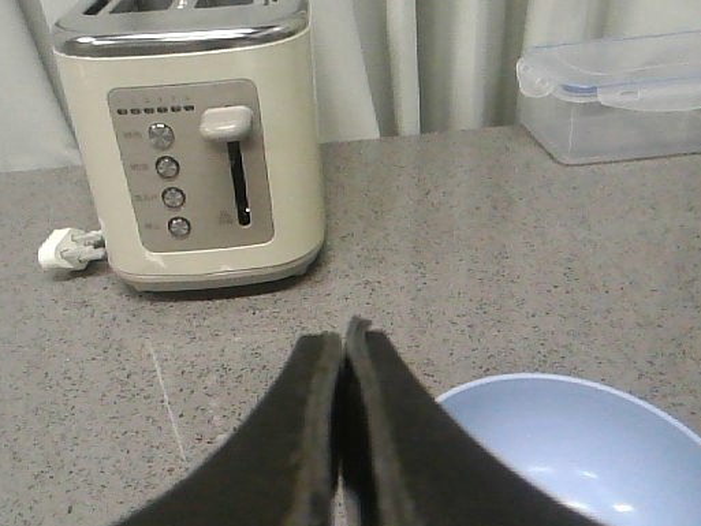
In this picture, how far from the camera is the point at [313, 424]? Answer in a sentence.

It's about 86 mm away.

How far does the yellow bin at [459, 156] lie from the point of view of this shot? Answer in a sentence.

The camera can't see the yellow bin from here.

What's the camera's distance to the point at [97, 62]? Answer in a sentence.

It's 360 mm away.

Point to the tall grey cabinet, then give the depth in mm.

I don't see any tall grey cabinet in this image.

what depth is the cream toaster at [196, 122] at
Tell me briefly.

About 376 mm.

